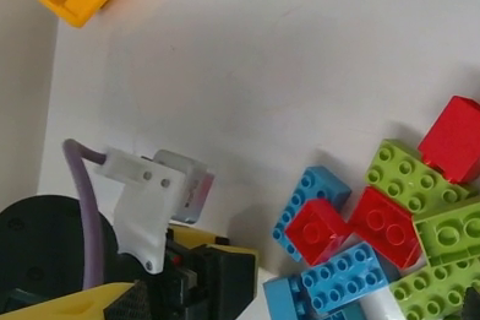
[request] I want a half-size crop that excludes the red lego at <465, 135>. Which half do I discard, right or left?
[reply] right
[request] Assuming the lens faces south, is the blue lego at <289, 312> west or east of the red lego at <465, 135>?
[reply] east
